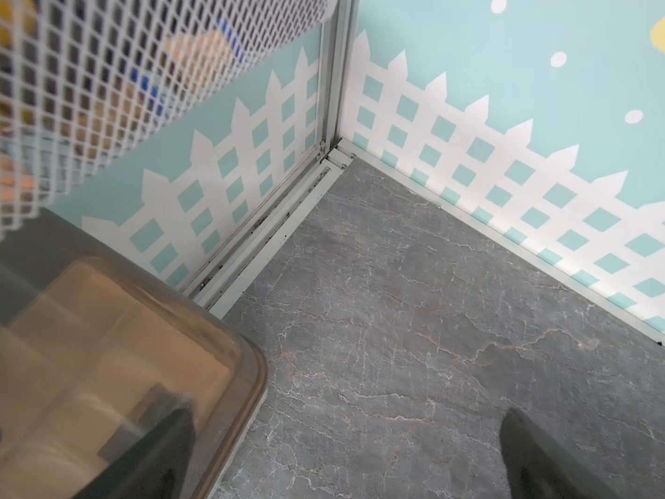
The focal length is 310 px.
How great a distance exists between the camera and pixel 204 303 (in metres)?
0.40

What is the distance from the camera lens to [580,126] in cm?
34.8

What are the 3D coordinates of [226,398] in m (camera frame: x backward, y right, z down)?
(-0.219, -0.073, 0.096)

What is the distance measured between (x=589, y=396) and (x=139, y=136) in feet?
1.73

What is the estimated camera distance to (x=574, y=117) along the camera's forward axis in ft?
1.13

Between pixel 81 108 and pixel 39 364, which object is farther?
pixel 39 364

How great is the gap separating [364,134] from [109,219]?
387 millimetres

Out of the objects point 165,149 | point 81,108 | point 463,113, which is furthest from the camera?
point 463,113

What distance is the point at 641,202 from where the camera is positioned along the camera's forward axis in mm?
363

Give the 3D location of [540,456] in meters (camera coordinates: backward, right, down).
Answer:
(-0.075, 0.051, 0.048)

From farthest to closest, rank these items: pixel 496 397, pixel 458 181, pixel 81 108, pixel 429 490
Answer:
pixel 458 181
pixel 496 397
pixel 429 490
pixel 81 108

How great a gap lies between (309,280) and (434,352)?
182mm

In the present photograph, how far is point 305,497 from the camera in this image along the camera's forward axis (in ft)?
1.03

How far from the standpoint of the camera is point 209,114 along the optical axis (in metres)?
0.32

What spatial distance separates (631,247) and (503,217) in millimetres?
160

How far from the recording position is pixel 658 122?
30.6 centimetres

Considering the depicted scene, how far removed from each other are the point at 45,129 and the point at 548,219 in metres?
0.53

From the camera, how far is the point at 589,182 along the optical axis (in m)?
0.38

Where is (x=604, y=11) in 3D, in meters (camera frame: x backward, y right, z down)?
(-0.278, 0.249, -0.204)

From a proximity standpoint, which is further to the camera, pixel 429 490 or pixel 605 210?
pixel 605 210

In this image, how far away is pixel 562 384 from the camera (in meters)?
0.39

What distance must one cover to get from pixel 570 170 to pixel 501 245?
0.466ft

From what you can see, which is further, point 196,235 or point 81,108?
point 196,235
